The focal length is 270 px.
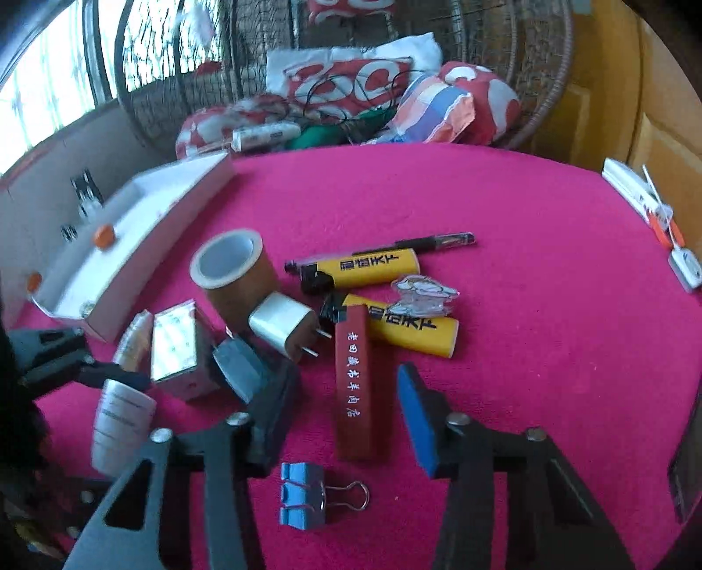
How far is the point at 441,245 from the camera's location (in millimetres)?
190

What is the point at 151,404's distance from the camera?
0.12 meters

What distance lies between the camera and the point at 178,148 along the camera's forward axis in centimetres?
41.6

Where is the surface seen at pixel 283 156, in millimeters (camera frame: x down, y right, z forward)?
(-213, -98, 366)

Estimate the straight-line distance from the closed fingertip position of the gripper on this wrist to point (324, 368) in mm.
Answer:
20

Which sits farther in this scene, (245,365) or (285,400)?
(245,365)

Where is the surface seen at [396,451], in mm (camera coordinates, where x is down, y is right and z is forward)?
(73, 23, 111)

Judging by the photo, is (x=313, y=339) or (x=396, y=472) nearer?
(x=396, y=472)

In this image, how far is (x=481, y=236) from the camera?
0.20 metres

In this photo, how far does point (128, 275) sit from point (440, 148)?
403 mm

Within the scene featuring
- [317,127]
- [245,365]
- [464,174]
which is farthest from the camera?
[317,127]

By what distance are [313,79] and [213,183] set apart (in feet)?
1.85

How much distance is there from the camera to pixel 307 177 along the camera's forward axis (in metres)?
0.30

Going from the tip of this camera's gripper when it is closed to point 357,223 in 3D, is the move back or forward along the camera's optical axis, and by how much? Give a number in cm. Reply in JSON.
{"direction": "forward", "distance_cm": 9.7}

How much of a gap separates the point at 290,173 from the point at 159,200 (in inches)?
9.33

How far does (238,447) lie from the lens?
6.7 cm

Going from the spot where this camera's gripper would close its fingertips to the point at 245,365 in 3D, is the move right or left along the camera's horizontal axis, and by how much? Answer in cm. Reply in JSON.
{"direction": "left", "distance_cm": 5.3}

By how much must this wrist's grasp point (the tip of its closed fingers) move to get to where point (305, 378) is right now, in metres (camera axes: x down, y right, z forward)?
(0.008, -0.024, 0.012)

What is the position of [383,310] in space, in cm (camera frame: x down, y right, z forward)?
(0.8, 2.0, 14.8)

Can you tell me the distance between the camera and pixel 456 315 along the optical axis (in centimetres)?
15.5

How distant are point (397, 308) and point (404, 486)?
0.09 meters

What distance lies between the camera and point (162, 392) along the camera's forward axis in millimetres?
141

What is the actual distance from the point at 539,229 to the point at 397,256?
0.15m

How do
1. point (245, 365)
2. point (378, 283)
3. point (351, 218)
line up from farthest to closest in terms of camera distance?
point (351, 218) > point (378, 283) > point (245, 365)

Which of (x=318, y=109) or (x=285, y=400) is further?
(x=318, y=109)

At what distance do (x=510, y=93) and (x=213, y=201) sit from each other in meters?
0.48

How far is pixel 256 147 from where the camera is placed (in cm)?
42.6
